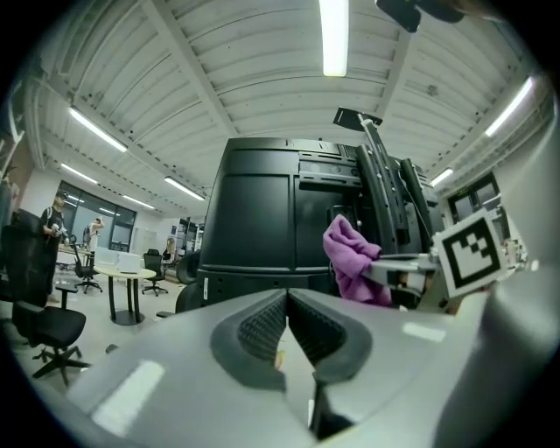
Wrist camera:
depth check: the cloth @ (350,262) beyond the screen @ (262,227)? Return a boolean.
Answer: false
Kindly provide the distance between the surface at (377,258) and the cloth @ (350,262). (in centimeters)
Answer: 4.7 centimeters
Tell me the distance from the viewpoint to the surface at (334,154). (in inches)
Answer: 19.4 inches
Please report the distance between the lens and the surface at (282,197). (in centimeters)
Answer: 42.8 centimeters
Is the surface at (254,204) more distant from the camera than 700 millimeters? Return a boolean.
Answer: false
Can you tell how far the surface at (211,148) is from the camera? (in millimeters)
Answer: 1973 millimeters
